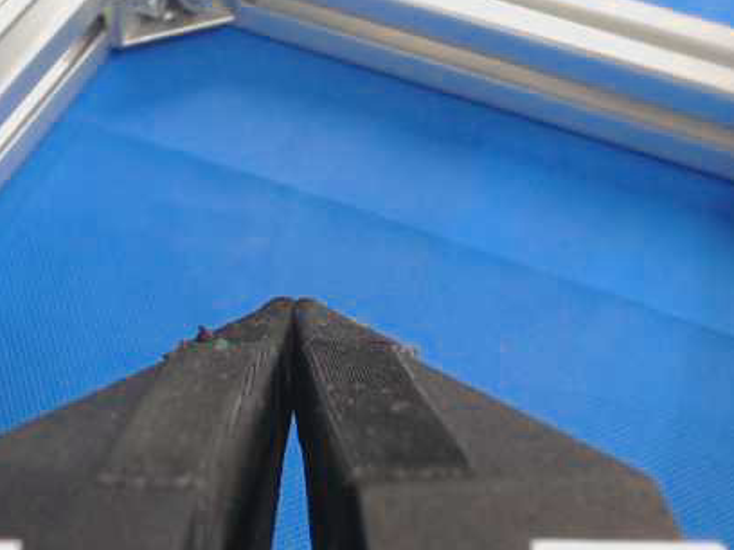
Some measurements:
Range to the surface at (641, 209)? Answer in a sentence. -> The surface at (641, 209) has a depth from the camera of 32.7 cm.
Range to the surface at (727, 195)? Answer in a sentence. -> The surface at (727, 195) has a depth from the camera of 33.5 cm.
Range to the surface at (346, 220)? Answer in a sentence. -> The surface at (346, 220) has a depth from the camera of 31.0 cm.
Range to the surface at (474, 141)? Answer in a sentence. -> The surface at (474, 141) has a depth from the camera of 33.8 cm.
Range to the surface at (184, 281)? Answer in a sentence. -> The surface at (184, 281) has a depth from the camera of 28.8 cm.
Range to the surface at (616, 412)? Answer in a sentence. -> The surface at (616, 412) has a depth from the camera of 27.8 cm.
